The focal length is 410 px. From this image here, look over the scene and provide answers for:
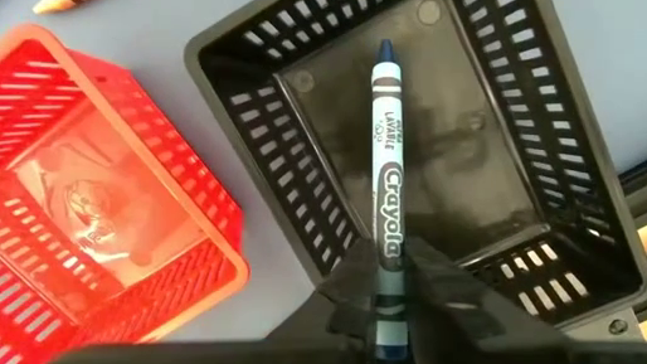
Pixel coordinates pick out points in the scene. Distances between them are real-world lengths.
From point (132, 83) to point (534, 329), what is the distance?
0.181m

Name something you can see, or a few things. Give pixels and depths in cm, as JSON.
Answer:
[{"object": "dark blue crayon", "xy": [385, 158], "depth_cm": 11.0}, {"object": "black basket", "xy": [478, 132], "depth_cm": 18.5}]

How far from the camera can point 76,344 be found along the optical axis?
0.709 feet

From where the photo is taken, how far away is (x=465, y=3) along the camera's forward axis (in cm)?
16.4

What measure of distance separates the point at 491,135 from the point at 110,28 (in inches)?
6.91

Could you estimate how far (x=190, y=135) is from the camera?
0.198m

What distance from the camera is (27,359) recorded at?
0.691 feet

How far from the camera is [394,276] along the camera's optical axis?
9.9 centimetres

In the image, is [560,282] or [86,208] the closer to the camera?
[560,282]

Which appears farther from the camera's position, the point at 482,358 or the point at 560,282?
the point at 560,282

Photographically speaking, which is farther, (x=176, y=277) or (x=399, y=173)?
(x=176, y=277)

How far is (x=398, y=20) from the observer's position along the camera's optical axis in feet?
0.573

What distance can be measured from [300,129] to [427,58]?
0.210 ft

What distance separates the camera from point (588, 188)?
0.144m

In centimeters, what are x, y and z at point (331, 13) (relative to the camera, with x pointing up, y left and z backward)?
(6.3, -0.3, -15.5)

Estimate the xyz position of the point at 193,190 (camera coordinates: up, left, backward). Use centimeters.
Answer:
(-0.3, 4.9, -16.1)

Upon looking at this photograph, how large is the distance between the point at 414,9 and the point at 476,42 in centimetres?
2.9

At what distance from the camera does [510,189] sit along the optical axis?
19.0 centimetres
